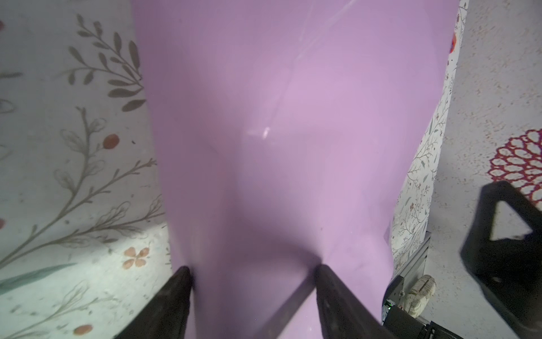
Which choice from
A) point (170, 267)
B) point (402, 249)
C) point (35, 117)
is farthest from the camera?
point (402, 249)

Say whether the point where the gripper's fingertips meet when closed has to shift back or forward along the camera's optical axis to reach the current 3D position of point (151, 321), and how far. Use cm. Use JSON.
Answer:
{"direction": "back", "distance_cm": 3.6}

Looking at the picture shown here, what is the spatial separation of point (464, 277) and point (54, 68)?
0.879 metres

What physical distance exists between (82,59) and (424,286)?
766mm

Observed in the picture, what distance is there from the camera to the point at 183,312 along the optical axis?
7.4 cm

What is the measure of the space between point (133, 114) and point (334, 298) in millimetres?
126

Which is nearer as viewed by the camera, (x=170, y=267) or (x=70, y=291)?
(x=70, y=291)

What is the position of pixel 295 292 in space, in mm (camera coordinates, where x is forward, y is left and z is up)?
(84, -18, -52)

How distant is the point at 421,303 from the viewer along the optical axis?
19.07 inches

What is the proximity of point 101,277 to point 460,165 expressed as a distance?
0.723 metres

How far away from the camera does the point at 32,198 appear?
3.38 inches

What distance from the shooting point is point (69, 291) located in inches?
3.91

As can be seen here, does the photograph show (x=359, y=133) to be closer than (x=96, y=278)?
Yes

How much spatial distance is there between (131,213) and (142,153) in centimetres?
3.3

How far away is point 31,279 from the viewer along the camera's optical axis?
90mm

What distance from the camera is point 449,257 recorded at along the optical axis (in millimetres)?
553

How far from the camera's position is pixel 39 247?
90 millimetres

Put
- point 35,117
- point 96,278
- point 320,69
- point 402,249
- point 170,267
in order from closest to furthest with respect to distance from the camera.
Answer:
point 320,69 → point 35,117 → point 96,278 → point 170,267 → point 402,249

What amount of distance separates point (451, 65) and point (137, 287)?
611mm

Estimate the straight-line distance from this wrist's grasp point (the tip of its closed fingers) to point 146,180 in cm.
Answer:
7.8

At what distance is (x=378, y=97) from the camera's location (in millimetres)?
74

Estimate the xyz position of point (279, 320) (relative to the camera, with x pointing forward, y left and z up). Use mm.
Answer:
(83, -11, -62)

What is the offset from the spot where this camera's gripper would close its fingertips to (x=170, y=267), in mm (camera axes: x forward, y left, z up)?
(34, 56, -12)

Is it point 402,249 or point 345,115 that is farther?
point 402,249

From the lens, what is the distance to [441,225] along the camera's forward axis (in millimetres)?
549

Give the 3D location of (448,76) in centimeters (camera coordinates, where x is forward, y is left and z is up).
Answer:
(39.3, -40.3, 17.7)

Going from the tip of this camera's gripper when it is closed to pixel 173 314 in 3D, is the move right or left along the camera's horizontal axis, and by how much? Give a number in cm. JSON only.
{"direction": "left", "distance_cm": 2.8}
